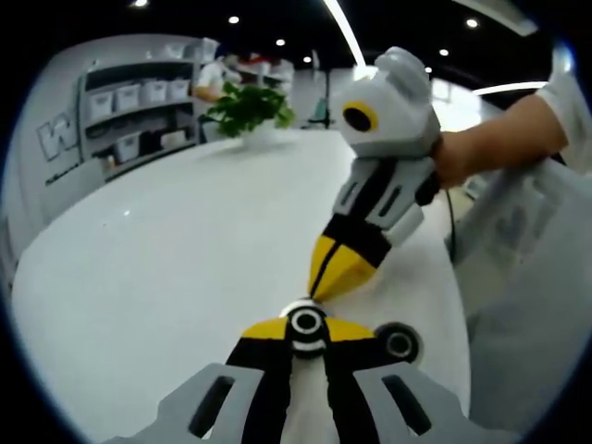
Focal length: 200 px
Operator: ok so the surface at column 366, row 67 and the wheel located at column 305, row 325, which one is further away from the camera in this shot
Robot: The surface at column 366, row 67, it's more distant.
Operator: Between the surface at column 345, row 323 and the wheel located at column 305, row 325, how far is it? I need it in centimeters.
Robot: 3.3cm
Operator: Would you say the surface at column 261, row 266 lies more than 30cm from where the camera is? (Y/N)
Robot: N
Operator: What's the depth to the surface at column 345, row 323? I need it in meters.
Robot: I'd say 0.099m.
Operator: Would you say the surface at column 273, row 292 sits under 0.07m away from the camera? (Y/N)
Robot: N
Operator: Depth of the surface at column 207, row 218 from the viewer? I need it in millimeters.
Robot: The depth is 278mm.
